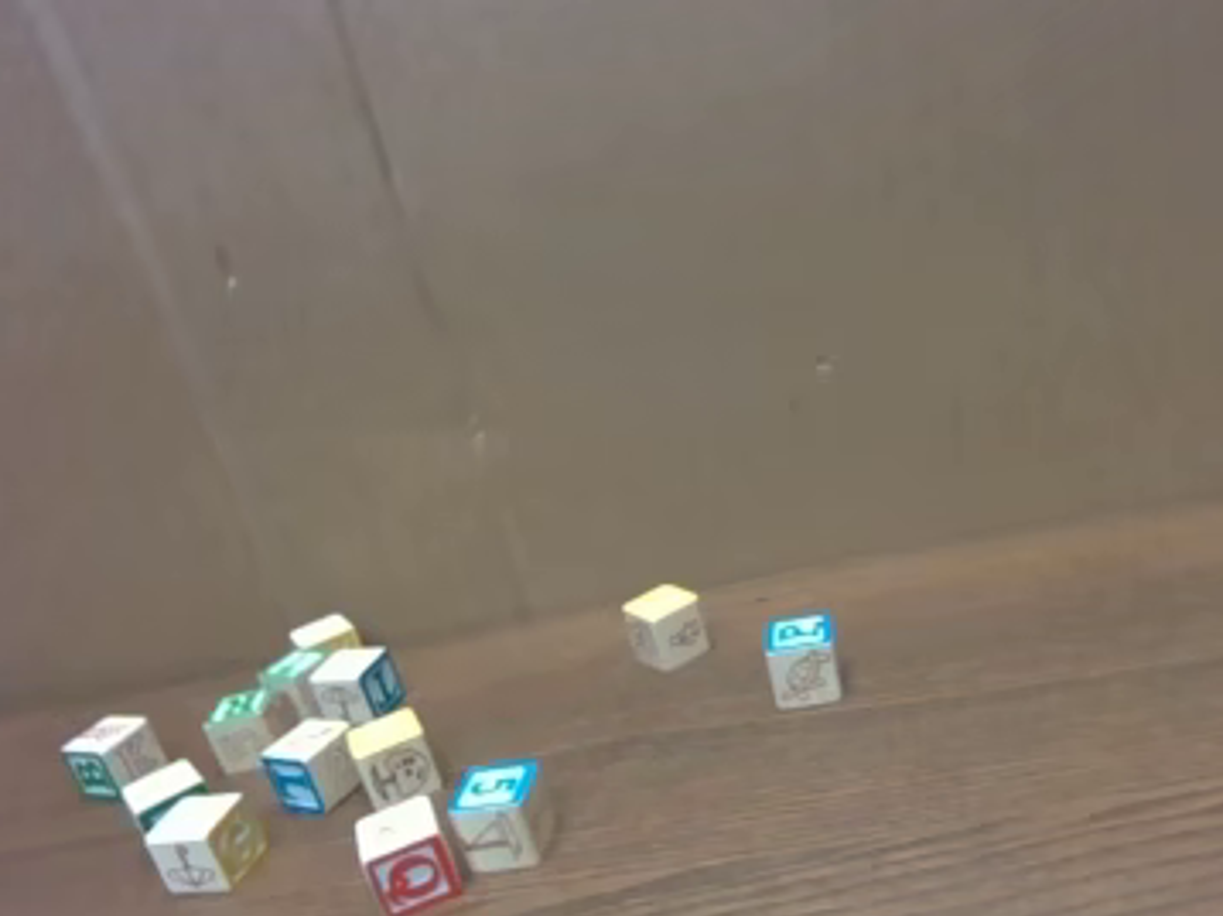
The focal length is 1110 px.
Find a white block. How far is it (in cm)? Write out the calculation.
Pixel: (804, 634)
Edge pixels: (796, 615), (808, 706)
Span in pixels = √((808 − 796)² + (706 − 615)²) = 92 px
True span ≈ 4.1 cm
Distance = focal length × true span / span in pixels = 1110 × 4.1 / 92 = 49.5 cm
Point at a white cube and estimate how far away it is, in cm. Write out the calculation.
Pixel: (203, 839)
Edge pixels: (166, 884), (243, 807)
Span in pixels = √((243 − 166)² + (884 − 807)²) = 109 px
True span ≈ 4.6 cm
Distance = focal length × true span / span in pixels = 1110 × 4.6 / 109 = 46.8 cm
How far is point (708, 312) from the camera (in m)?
0.57
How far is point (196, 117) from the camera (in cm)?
53.4
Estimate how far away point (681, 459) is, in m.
0.60
